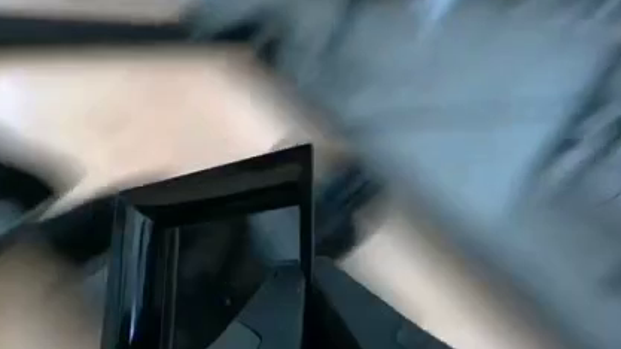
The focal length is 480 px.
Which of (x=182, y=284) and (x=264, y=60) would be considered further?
(x=264, y=60)

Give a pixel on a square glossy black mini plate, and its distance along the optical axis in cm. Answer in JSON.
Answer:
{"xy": [206, 275], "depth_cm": 12.8}

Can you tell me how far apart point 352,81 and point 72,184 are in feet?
8.005

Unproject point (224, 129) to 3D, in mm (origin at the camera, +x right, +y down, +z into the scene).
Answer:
(-77, -40, 422)

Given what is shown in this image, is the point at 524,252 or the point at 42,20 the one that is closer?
the point at 42,20

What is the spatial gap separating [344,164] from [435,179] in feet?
5.967

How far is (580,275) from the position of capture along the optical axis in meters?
1.811

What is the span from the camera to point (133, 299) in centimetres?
12.6

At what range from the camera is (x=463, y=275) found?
34.1cm

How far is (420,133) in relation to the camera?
7.965 feet

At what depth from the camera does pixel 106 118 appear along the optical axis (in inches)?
15.30

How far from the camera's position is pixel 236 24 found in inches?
22.79

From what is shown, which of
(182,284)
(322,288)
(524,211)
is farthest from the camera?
(524,211)

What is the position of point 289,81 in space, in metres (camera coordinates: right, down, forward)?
(-0.024, -0.099, 0.520)

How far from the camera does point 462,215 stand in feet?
6.375

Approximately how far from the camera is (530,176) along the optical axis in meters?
2.328
